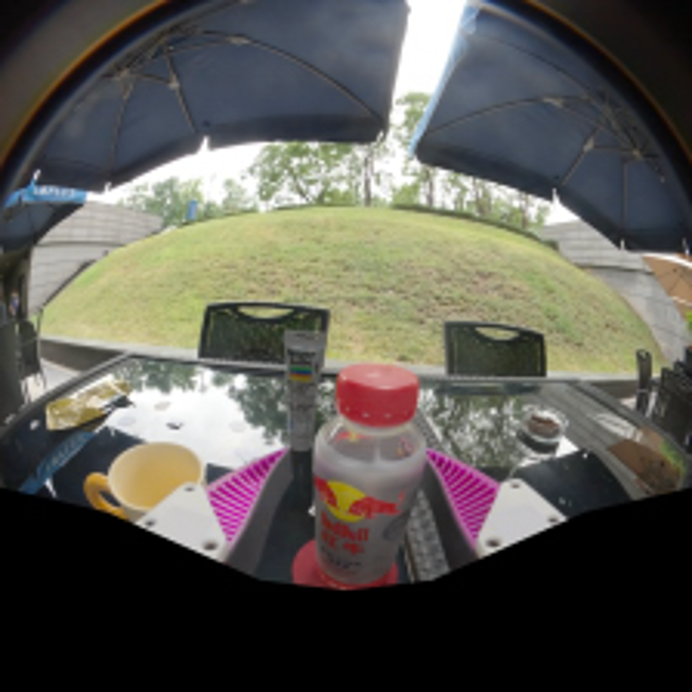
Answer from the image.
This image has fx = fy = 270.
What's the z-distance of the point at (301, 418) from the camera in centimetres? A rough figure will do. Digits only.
33
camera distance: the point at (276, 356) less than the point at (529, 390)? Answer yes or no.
no
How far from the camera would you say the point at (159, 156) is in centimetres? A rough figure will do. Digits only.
129
